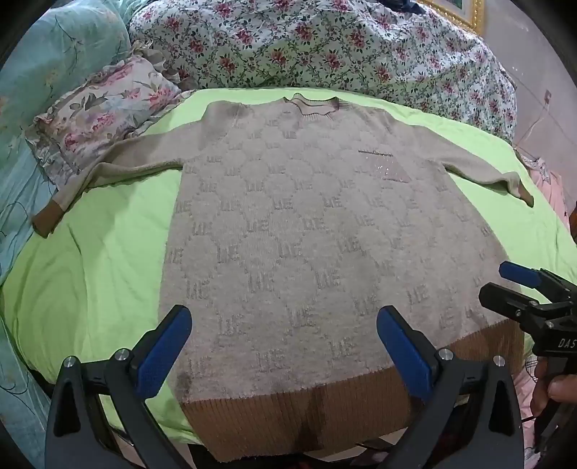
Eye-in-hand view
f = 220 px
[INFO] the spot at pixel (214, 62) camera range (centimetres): 43.2
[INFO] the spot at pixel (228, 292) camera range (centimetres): 20.9
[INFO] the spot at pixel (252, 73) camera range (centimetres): 46.4
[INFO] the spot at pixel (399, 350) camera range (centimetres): 8.1
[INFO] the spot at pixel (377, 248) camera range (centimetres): 24.3
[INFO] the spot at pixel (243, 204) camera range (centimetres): 27.8
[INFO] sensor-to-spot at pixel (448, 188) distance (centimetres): 31.5
